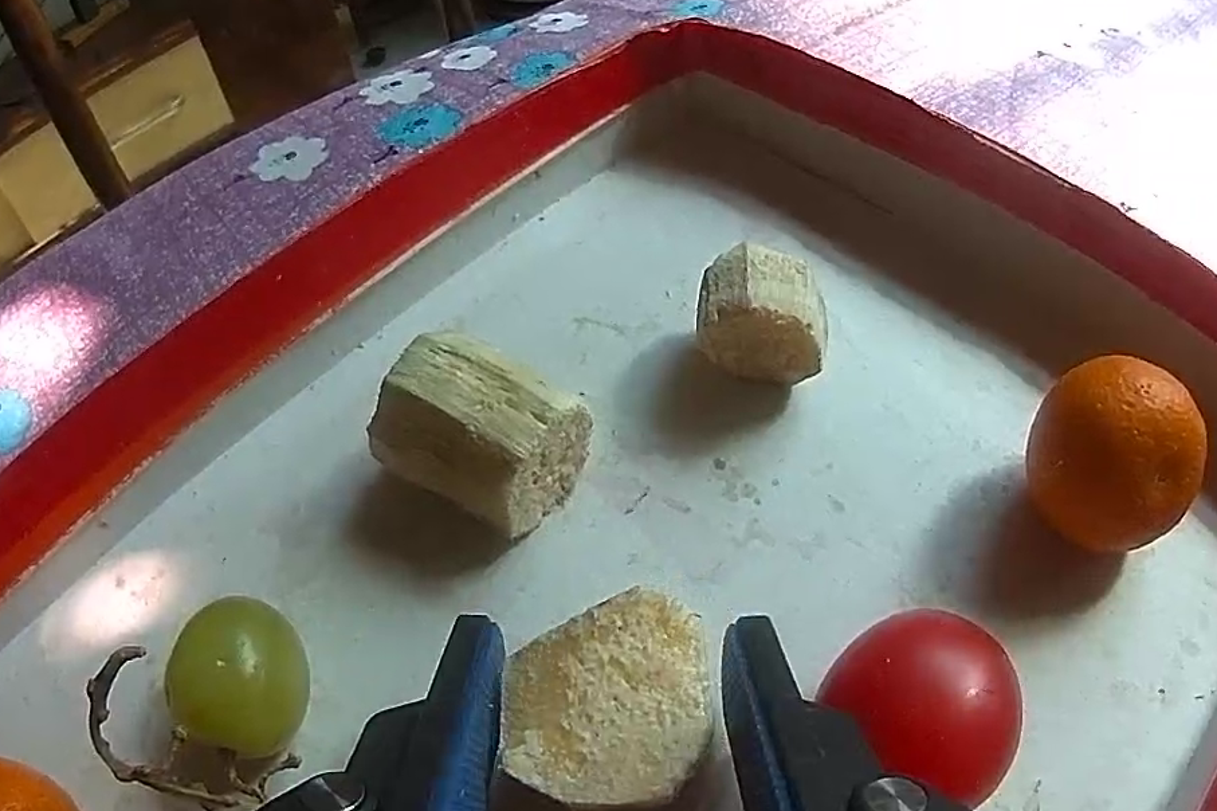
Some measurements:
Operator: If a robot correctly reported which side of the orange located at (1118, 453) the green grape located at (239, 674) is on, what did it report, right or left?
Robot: Left.
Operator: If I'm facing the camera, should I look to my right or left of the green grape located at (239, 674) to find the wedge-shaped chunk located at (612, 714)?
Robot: Left.
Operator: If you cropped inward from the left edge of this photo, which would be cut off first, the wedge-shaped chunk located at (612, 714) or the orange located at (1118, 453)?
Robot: The wedge-shaped chunk.
